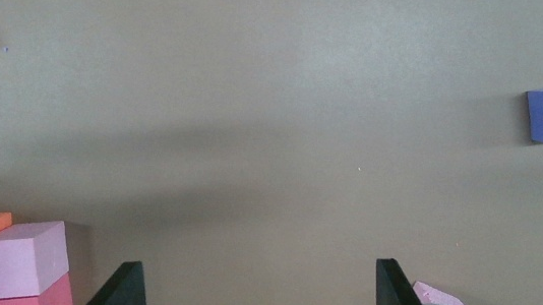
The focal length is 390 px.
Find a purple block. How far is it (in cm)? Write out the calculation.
Location: (23, 259)
Endpoints: (20, 225), (27, 296)
Size in pixels = √((27 − 20)² + (296 − 225)²) = 71 px
Actual size ≈ 7.9 cm
Distance from the camera = focal length × actual size ÷ size in pixels = 390 × 7.9 ÷ 71 = 43.4 cm
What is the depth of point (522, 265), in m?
0.477
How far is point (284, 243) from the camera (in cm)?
47.2
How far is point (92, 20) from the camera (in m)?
0.449
